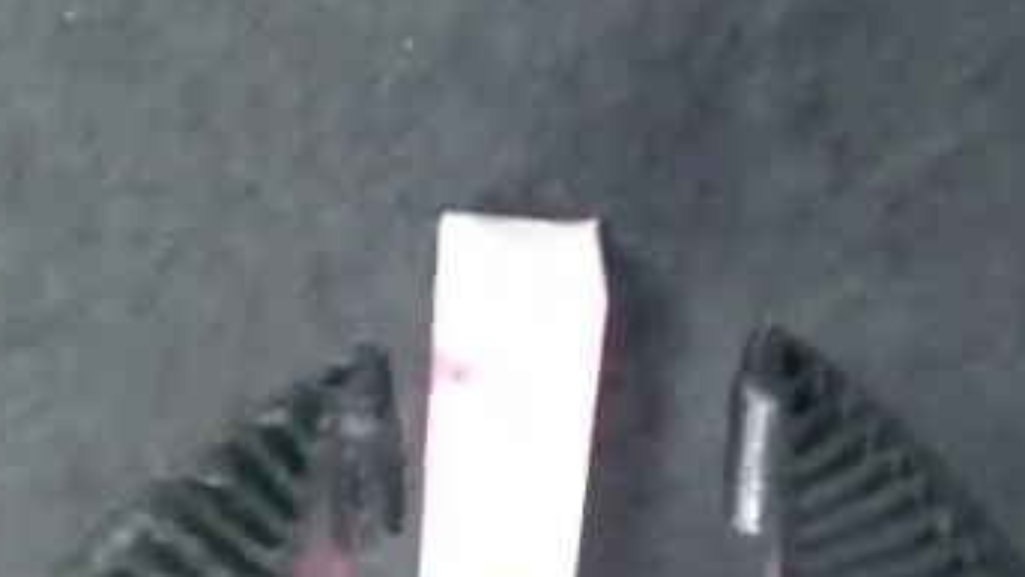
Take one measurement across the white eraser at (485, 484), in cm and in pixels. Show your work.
Actual size ≈ 1.5 cm
Endpoints: (425, 481), (583, 490)
Apparent size = sqrt((583 - 425)^2 + (490 - 481)^2) = 158 px
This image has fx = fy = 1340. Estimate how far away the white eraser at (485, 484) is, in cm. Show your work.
Depth = focal length * actual size / apparent size = 1340 * 1.5 / 158 = 12.7 cm
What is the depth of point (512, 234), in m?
0.138
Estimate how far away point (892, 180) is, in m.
0.141
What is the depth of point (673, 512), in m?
0.155
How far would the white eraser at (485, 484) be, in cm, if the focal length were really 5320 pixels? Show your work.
Depth = focal length * actual size / apparent size = 5320 * 1.5 / 158 = 50.5 cm
